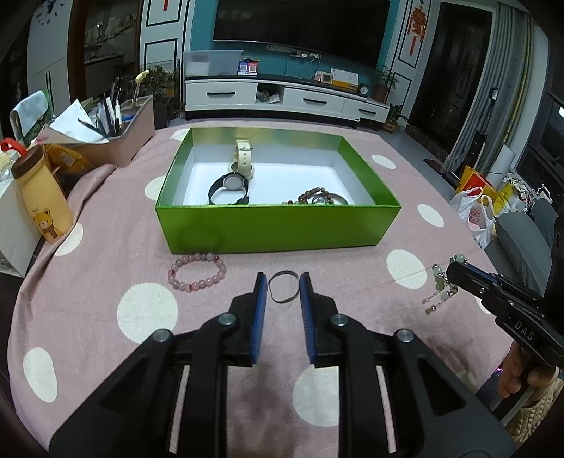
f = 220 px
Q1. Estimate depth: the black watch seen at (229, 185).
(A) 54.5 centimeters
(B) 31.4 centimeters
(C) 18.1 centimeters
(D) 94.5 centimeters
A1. B

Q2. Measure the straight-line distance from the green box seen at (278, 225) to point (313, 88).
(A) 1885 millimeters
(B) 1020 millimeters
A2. A

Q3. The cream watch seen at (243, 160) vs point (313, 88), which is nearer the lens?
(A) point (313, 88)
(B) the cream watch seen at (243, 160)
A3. B

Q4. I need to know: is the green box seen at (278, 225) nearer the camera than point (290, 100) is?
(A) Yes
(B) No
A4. A

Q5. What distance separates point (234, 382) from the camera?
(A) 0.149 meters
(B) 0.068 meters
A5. A

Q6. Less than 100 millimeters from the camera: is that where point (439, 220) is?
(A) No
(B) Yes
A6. A

